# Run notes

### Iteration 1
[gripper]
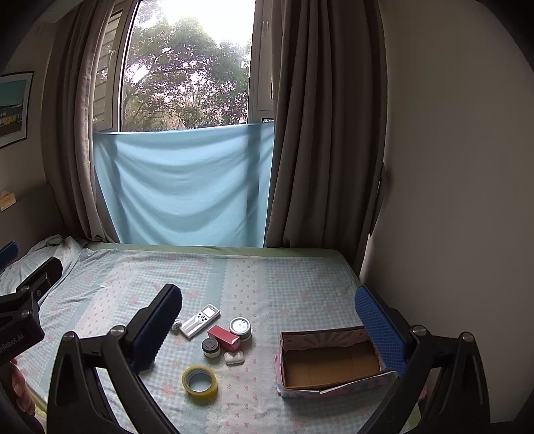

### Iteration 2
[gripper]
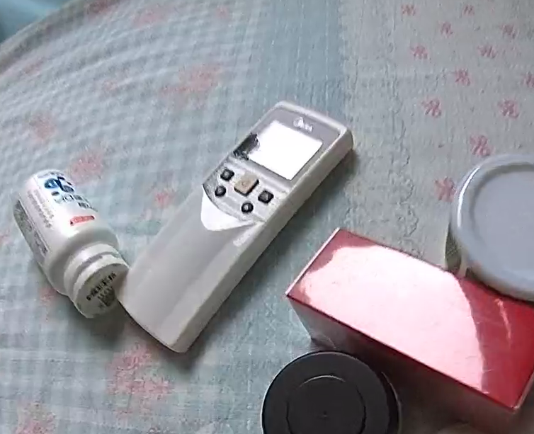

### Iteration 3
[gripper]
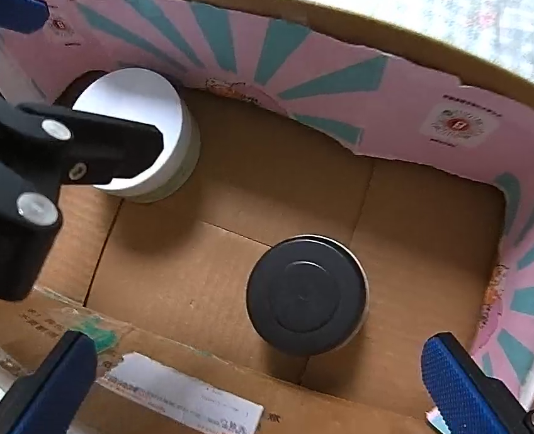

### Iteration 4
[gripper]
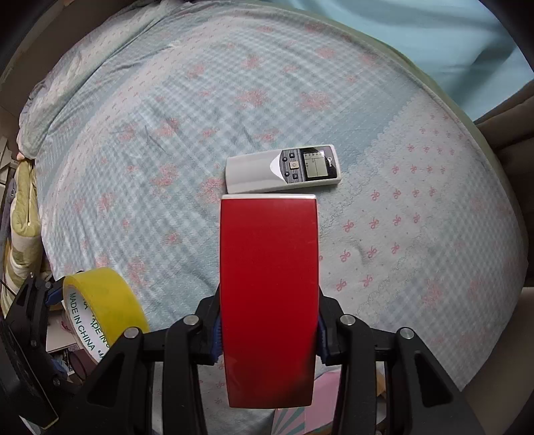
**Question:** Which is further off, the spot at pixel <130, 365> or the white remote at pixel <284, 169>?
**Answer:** white remote at pixel <284, 169>

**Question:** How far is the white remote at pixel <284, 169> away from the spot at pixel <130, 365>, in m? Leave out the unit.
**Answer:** 0.256

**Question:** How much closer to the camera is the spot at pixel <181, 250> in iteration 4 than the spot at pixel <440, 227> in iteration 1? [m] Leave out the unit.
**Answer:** 0.245

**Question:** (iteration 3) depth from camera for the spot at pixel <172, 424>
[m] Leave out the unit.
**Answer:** 0.125

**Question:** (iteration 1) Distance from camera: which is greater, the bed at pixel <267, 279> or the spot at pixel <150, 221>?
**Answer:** spot at pixel <150, 221>

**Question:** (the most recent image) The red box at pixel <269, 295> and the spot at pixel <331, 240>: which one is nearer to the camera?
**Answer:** red box at pixel <269, 295>

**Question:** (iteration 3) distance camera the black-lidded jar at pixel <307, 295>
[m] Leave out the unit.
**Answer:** 0.158

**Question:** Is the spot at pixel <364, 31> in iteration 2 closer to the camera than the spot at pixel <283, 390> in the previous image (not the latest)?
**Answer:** no

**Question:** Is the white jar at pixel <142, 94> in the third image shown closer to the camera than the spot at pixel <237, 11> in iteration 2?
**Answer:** yes

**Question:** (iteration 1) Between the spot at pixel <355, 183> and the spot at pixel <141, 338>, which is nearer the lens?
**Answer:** spot at pixel <141, 338>

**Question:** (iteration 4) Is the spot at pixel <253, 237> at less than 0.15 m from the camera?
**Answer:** yes

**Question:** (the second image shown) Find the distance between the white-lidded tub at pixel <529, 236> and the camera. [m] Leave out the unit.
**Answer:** 0.147

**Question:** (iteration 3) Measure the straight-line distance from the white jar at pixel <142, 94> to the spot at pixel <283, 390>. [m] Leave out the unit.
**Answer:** 0.165

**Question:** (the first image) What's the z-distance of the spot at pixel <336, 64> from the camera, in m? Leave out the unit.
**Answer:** 0.680

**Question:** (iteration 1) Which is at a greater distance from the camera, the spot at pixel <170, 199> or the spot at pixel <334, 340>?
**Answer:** spot at pixel <170, 199>

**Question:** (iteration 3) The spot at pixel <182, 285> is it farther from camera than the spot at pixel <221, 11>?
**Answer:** yes

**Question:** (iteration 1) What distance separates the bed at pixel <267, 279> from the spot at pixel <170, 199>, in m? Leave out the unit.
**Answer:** 0.769

